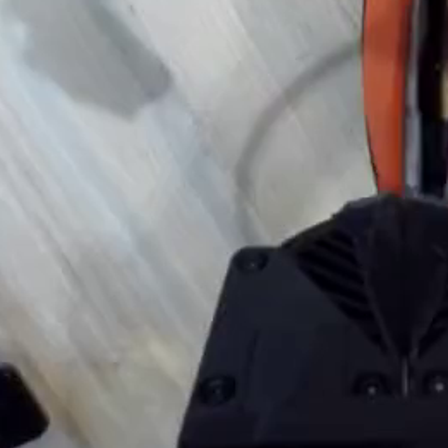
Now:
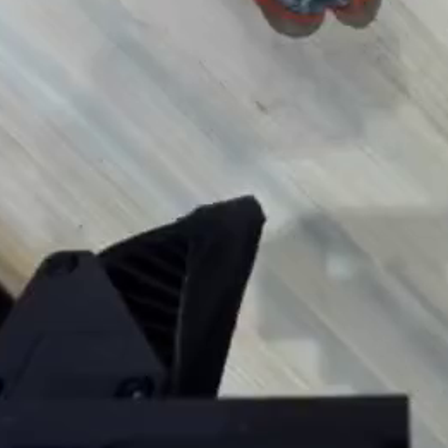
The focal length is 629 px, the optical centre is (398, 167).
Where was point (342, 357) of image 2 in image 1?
out of view
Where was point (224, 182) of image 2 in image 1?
hidden
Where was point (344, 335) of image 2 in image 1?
out of view
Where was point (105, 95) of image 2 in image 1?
[167, 236]
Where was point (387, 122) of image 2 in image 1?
out of view
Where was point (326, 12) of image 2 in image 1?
out of view
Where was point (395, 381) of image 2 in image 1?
out of view
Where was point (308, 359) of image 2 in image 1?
out of view
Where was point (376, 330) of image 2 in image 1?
out of view
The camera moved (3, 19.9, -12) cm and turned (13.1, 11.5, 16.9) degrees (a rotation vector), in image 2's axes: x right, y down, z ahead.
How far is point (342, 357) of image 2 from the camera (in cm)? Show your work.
Same point in image 1: out of view, so can't triangulate
Depth by eye ≈ 42.4 cm
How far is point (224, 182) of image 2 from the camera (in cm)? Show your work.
Same point in image 1: hidden, so can't triangulate
Depth by eye ≈ 41.5 cm
